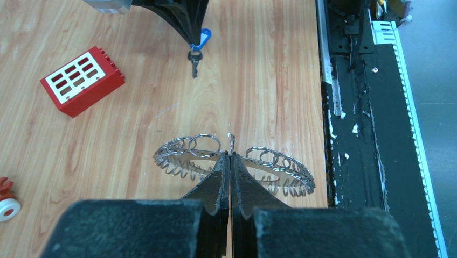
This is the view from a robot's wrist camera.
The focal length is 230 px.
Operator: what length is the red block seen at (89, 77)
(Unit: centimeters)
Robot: 10.0 cm
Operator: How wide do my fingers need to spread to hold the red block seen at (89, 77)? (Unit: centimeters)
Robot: 6.9 cm
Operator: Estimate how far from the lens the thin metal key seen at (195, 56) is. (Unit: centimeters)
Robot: 38.3 cm
